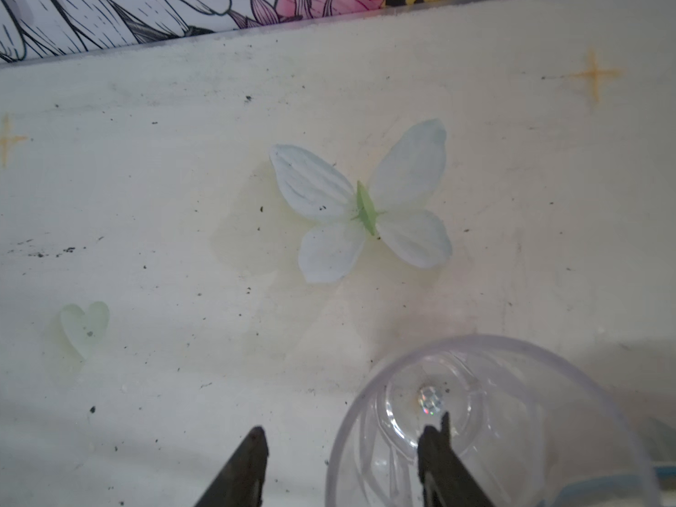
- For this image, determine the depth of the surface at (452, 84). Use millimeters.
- 188 mm.
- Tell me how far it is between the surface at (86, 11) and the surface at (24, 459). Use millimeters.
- 272 mm.
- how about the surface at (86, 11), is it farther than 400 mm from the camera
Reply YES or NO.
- NO.
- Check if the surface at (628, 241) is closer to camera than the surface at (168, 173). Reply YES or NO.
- YES.
